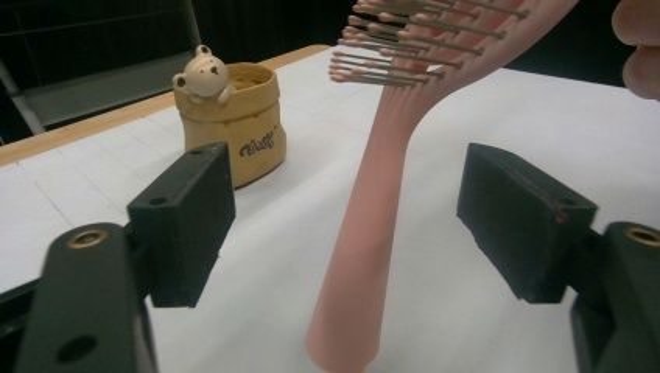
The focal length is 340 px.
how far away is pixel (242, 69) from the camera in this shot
around 285 millimeters
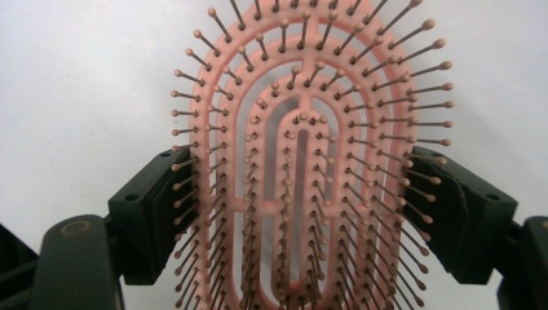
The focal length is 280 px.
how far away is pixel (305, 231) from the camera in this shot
around 86 millimeters
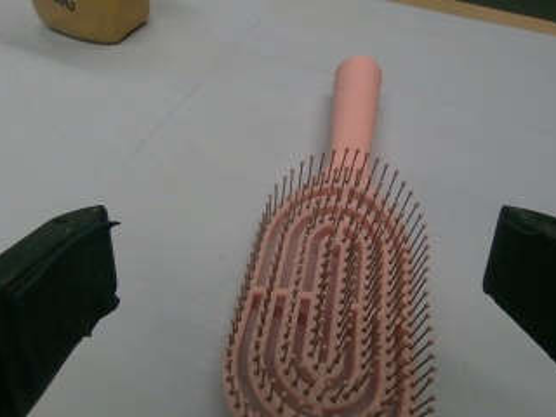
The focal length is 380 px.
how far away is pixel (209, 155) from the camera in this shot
around 215 millimeters
